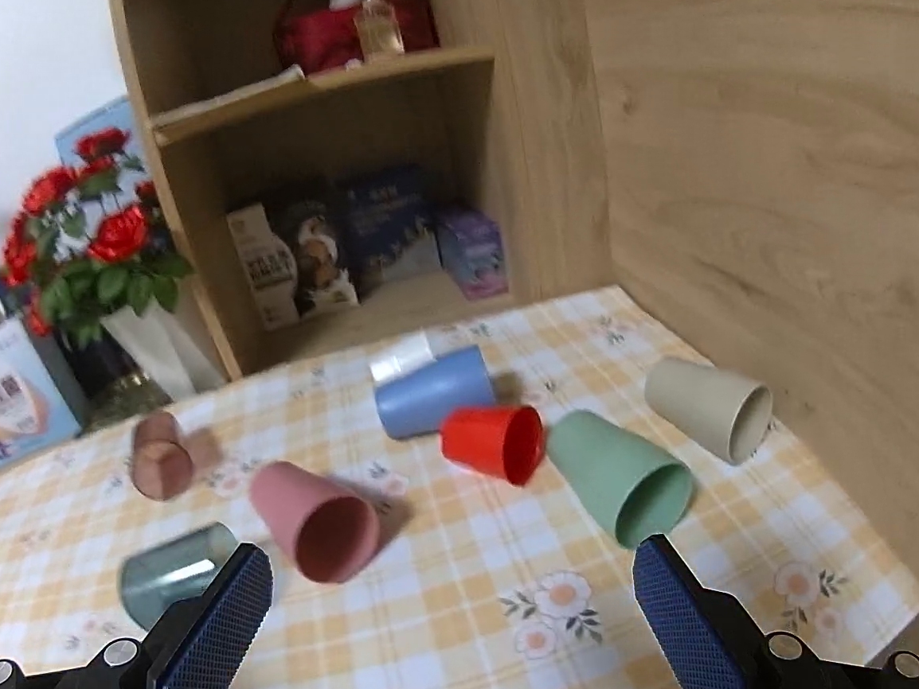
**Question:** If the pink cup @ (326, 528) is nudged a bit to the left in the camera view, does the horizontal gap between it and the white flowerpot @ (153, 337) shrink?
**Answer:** Yes.

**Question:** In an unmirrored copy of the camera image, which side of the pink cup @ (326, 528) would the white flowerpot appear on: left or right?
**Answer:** Left.

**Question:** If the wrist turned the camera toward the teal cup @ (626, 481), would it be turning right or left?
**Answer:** Right.

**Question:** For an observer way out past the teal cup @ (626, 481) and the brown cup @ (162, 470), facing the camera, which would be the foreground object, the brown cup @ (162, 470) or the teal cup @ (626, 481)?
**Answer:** The brown cup.

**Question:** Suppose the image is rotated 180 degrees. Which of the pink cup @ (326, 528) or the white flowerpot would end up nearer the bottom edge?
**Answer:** The white flowerpot.

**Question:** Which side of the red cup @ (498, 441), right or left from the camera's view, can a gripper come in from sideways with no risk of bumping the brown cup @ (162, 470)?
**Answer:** Right.

